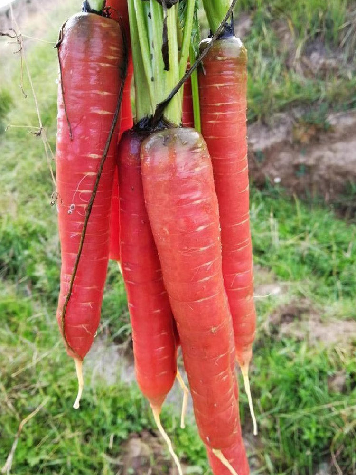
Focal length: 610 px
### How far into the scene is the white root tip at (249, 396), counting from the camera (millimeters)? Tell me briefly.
Depth: 445 mm.

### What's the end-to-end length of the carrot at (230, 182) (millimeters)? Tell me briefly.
Around 251 mm long.

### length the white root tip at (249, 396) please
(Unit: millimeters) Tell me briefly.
Maybe 51 mm.

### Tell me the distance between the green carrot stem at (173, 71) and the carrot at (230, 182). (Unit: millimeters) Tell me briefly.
Around 92 mm, point to point.

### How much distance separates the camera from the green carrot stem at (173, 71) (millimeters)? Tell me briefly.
Close to 332 mm.

